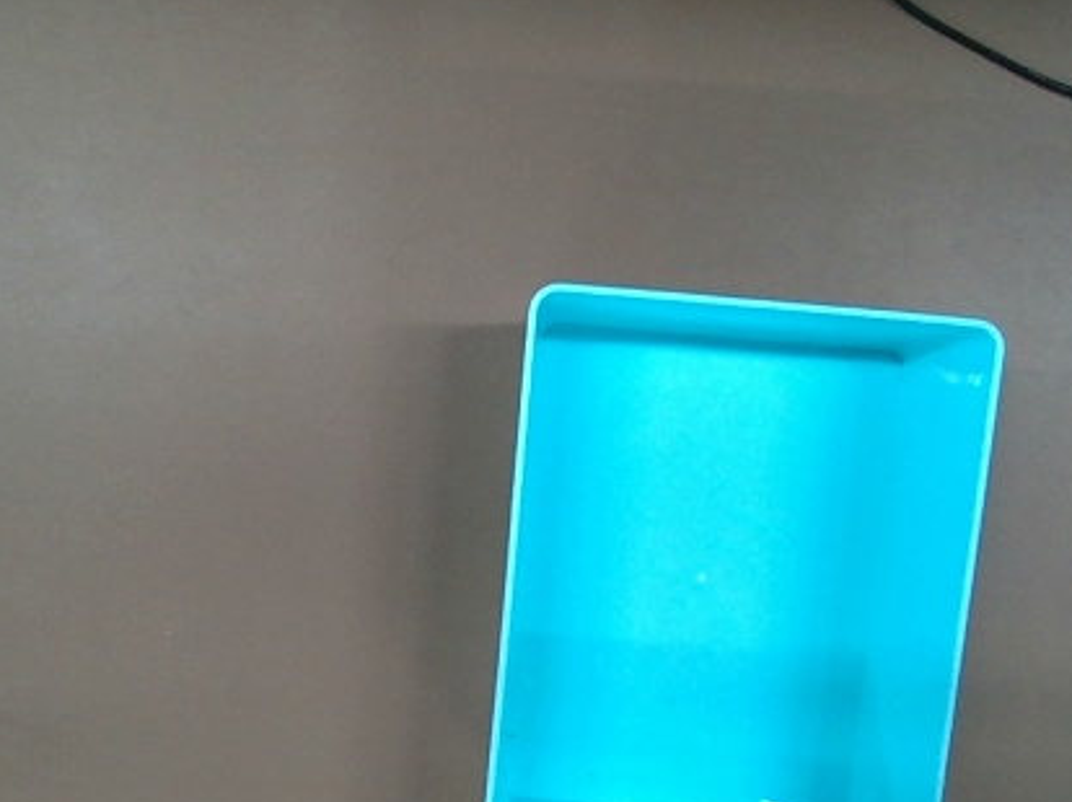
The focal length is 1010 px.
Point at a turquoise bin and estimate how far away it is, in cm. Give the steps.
Pixel: (754, 474)
Opposite edges: (508, 581), (964, 622)
Apparent span = sqrt((964 - 508)**2 + (622 - 581)**2) = 458 px
Actual span ~ 25.8 cm
Depth = focal length * actual span / apparent span = 1010 * 25.8 / 458 = 56.9 cm
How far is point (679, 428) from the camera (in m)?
0.613
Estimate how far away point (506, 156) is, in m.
0.600
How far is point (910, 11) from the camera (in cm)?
58.7
